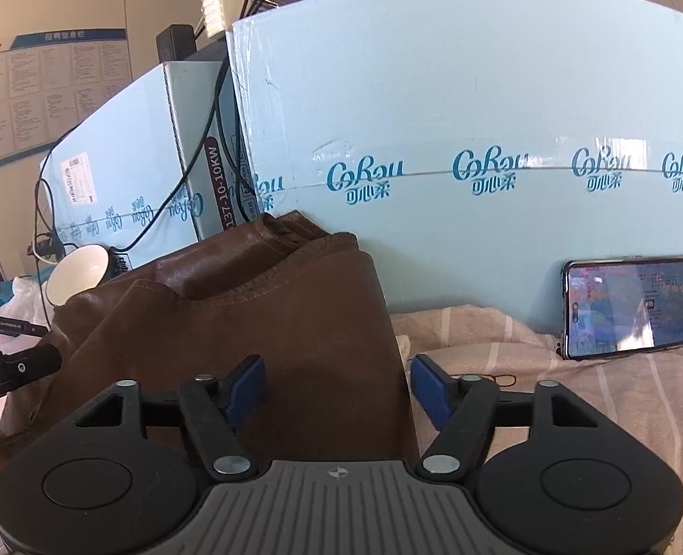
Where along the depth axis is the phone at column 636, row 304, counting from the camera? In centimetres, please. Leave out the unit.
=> 20.9
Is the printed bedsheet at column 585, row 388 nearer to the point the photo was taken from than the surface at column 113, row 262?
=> Yes.
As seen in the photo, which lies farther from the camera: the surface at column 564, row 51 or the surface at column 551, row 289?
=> surface at column 551, row 289
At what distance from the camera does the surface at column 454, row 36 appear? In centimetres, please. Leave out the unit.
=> 18.8
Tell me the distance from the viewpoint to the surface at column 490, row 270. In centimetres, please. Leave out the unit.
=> 24.8
